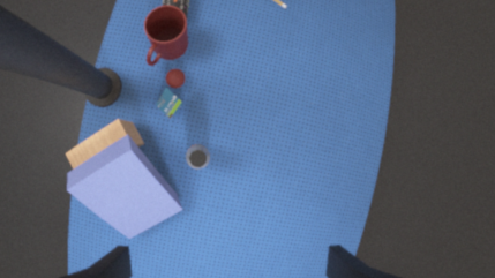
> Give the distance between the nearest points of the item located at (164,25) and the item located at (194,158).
18.8 cm
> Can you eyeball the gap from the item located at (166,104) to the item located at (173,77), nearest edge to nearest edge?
0.8 cm
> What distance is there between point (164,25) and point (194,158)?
31.9 cm
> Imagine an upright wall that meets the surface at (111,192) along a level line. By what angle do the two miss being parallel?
50°
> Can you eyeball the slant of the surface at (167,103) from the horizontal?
47°
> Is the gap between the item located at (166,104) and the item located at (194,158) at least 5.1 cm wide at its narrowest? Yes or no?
yes
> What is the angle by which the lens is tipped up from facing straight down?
10°
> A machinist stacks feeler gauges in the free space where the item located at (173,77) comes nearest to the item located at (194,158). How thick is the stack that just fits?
12.8 cm
